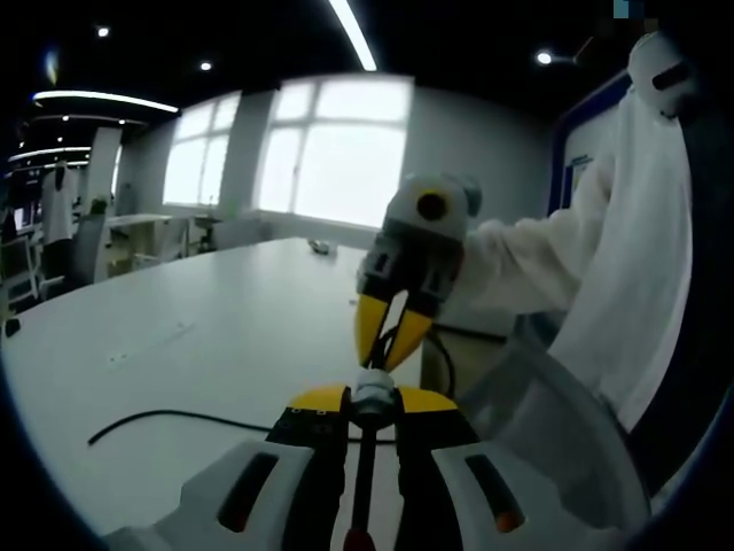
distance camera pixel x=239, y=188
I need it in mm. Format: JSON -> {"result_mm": 2541}
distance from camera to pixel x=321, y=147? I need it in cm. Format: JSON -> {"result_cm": 230.9}
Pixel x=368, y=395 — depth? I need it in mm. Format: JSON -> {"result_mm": 96}
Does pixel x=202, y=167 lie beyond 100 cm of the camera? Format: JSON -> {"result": true}
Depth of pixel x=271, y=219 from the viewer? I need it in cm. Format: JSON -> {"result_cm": 260.3}
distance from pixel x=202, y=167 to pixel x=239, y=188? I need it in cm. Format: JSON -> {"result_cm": 92.6}
